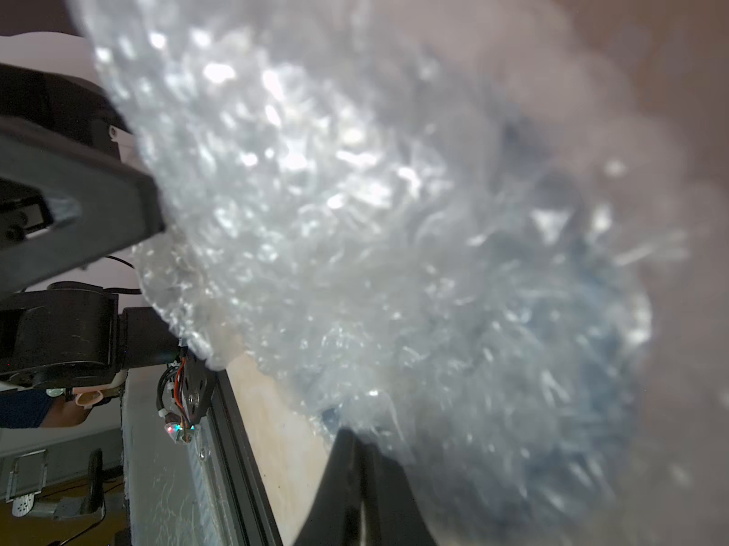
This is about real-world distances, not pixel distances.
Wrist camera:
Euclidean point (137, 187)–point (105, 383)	32 cm
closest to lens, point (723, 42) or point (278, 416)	Point (723, 42)
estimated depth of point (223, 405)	30 cm
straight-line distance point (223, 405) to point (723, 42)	36 cm
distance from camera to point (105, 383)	30 cm
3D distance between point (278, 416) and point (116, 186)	19 cm
